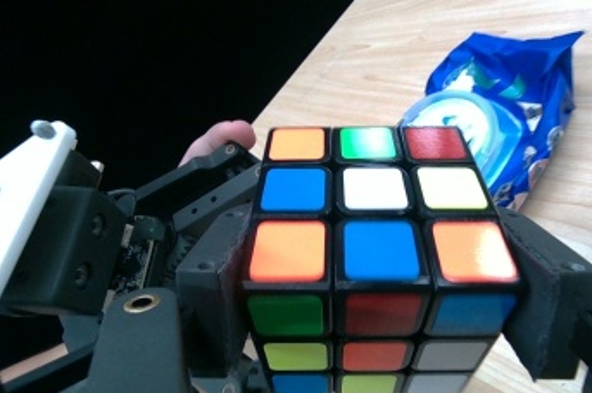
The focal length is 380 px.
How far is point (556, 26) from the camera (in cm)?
30.6
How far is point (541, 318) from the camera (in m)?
0.073
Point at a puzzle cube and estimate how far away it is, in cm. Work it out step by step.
Pixel: (375, 259)
Edges: (245, 261), (513, 261)
Span in the image = 513 - 245 = 268 px
Physical span ~ 5.7 cm
Distance = focal length * physical span / span in the image = 380 * 5.7 / 268 = 8.1 cm
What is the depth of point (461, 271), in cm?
7.8
